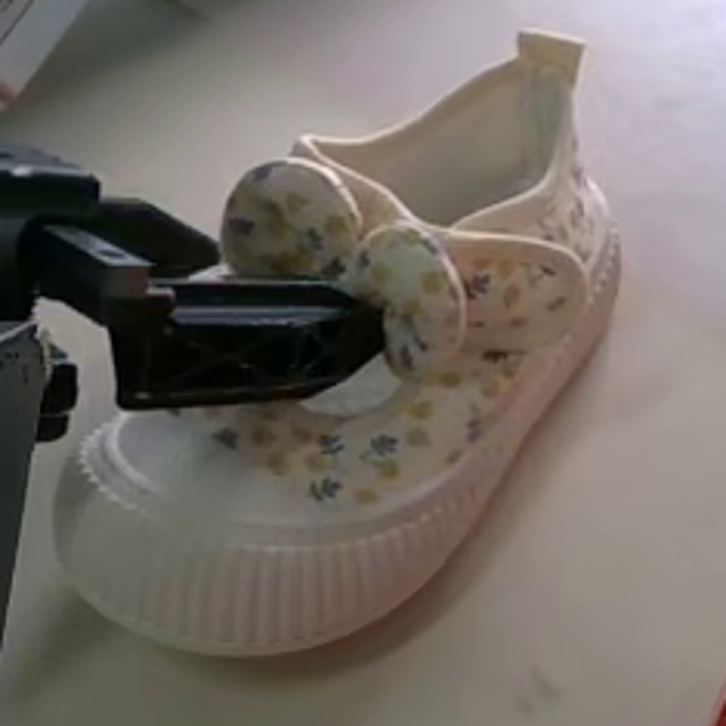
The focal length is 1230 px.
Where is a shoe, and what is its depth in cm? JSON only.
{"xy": [264, 529], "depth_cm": 25.3}
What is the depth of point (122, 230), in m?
0.267
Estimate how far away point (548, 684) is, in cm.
24.1
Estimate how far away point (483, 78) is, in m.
0.300
